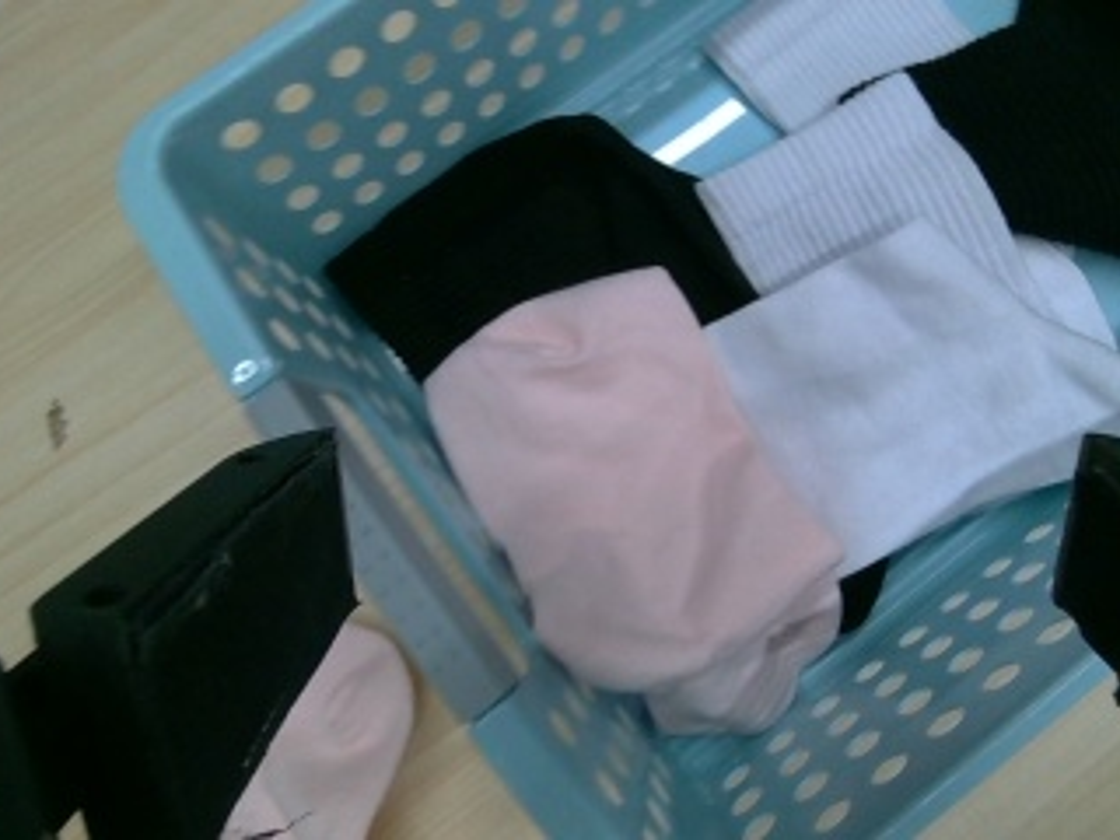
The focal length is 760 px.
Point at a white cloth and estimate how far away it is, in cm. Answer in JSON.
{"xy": [925, 397], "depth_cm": 21.0}
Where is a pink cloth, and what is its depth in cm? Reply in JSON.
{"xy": [673, 551], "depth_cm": 19.9}
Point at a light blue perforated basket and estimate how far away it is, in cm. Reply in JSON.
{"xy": [302, 138], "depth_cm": 19.0}
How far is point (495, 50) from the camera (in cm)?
20.7
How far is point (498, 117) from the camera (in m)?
0.231
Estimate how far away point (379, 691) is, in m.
0.225
